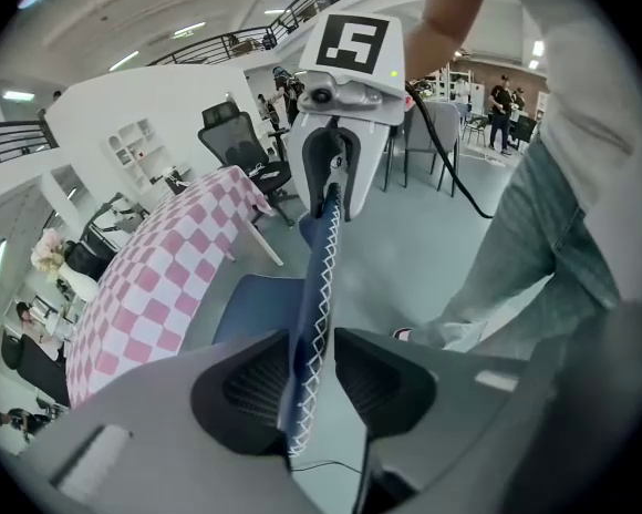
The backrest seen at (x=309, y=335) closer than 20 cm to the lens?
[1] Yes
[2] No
[1] Yes
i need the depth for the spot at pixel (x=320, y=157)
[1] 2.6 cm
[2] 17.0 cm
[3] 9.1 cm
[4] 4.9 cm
[2] 17.0 cm
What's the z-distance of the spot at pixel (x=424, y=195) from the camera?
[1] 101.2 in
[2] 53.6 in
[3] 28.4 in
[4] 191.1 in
[2] 53.6 in
